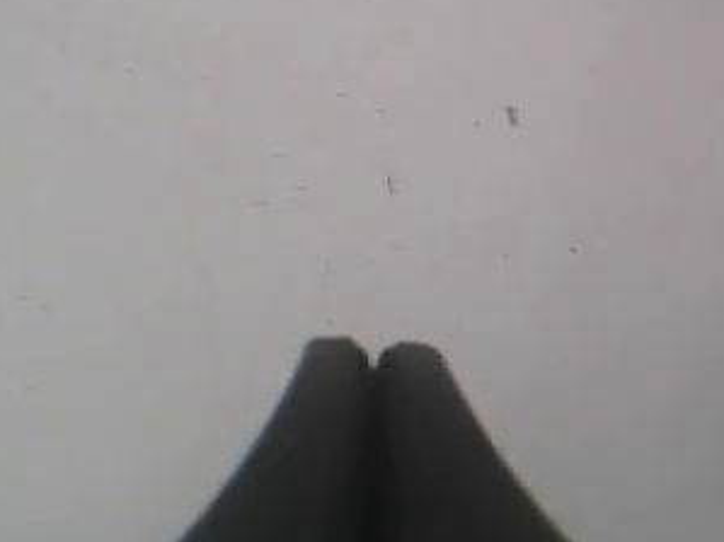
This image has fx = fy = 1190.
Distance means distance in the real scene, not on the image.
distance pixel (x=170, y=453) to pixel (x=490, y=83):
11.8 cm.
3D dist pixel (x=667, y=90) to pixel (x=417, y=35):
6.6 cm.
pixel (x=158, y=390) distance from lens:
28.8 cm.
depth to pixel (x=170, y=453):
29.0 cm.
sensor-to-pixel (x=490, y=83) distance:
29.3 cm.
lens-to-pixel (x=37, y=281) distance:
28.2 cm.
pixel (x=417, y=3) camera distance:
28.8 cm.
